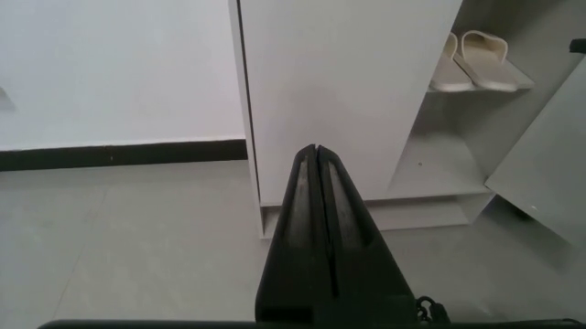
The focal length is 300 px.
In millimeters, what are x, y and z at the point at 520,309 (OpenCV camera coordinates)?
(435, 269, 549)

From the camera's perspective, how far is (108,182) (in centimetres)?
69.8

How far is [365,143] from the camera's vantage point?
1.405 ft

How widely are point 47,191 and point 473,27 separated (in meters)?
0.983

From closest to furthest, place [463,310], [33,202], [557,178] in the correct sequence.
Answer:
1. [557,178]
2. [463,310]
3. [33,202]

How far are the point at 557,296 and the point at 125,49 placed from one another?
94.3cm

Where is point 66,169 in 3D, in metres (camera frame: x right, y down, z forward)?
(-0.537, 0.007, 0.713)

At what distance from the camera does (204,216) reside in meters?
0.646

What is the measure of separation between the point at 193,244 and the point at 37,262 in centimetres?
30.5

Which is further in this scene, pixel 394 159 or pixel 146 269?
pixel 146 269

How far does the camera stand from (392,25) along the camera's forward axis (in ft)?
1.018

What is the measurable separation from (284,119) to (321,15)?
131 millimetres

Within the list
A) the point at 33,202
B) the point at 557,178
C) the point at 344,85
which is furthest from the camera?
the point at 33,202

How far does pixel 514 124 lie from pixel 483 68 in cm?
11.2

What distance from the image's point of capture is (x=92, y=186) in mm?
691

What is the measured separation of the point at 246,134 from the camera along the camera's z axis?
0.396 metres

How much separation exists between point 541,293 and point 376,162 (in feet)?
1.482

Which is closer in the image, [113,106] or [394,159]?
[394,159]

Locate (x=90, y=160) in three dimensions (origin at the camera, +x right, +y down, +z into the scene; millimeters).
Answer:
(-468, -14, 696)

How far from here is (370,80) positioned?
355 millimetres

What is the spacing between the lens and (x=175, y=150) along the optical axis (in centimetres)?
69.8

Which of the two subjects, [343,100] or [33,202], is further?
[33,202]

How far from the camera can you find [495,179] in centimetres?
53.4
